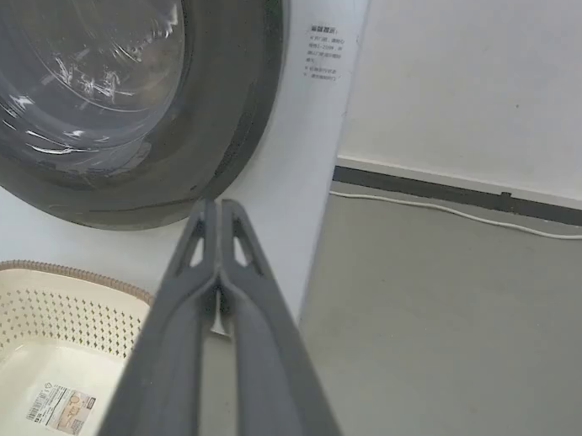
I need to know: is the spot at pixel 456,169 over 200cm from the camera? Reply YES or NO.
NO
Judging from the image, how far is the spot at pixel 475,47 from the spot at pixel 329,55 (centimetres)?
about 61.0cm
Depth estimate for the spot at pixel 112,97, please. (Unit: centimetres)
about 47.2cm
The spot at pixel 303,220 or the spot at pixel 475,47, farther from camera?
the spot at pixel 475,47
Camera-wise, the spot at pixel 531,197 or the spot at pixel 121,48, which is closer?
the spot at pixel 121,48
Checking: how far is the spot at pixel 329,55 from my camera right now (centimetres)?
about 36.5cm
